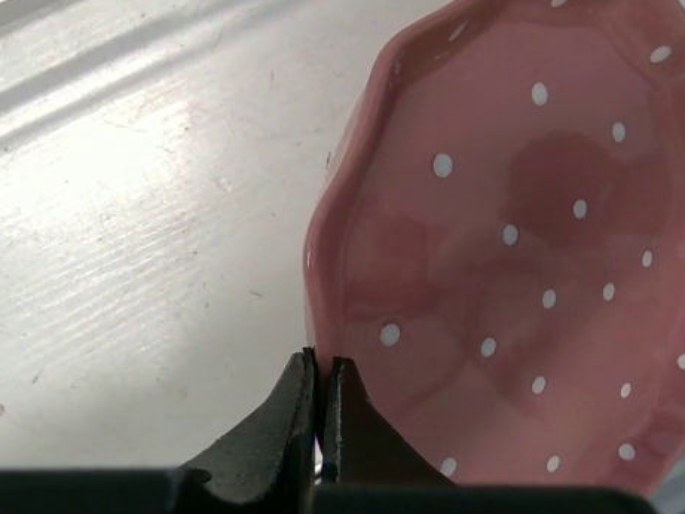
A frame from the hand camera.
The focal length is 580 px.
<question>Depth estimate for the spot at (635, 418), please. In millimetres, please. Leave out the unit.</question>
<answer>212</answer>
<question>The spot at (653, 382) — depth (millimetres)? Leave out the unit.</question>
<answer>211</answer>
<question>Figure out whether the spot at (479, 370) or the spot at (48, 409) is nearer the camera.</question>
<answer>spot at (479, 370)</answer>
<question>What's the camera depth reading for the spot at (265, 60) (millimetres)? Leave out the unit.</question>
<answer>219</answer>
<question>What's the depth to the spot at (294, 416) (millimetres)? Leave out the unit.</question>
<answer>99</answer>
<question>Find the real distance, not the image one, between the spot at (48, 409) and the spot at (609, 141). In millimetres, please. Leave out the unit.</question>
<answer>232</answer>
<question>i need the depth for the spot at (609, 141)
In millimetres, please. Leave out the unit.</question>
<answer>197</answer>
